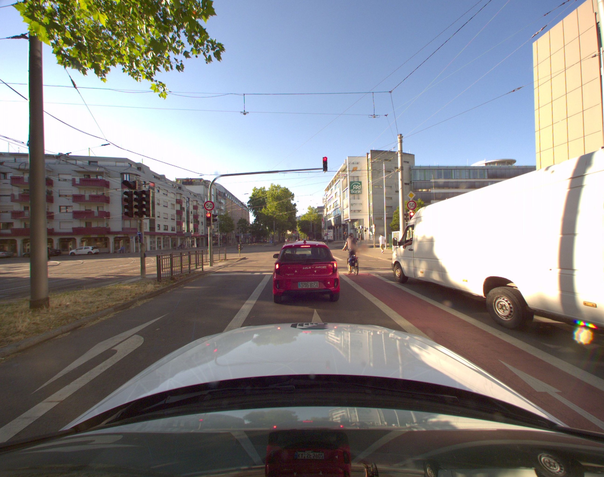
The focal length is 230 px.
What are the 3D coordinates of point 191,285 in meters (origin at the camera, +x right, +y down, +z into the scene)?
(-3.89, 1.62, 7.67)

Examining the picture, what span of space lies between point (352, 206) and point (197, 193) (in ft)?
172

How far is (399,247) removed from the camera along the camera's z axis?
7.82 m

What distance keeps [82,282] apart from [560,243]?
1462cm

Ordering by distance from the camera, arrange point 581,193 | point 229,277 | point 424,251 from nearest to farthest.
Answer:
point 581,193 < point 424,251 < point 229,277

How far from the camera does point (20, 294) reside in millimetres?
7597

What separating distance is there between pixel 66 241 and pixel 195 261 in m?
51.6

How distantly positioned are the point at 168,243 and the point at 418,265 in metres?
60.1

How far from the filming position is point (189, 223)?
217 ft

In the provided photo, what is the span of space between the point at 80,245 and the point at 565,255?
57255 millimetres

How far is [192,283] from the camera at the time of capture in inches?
323

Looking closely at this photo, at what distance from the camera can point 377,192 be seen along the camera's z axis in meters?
61.9

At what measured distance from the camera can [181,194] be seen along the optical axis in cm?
5995

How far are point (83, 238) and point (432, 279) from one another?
54.9 metres

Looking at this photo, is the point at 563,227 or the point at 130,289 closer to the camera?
the point at 563,227

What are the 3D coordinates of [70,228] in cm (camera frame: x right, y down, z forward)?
(-4138, -157, 3958)

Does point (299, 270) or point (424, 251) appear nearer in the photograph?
point (299, 270)

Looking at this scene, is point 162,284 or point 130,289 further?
point 162,284

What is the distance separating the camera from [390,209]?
2467 inches

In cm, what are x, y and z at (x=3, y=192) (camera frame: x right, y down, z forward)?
(-5056, -735, 3779)

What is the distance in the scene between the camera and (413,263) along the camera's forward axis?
683 cm

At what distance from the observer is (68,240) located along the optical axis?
4798 cm

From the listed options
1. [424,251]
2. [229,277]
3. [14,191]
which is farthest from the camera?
[14,191]
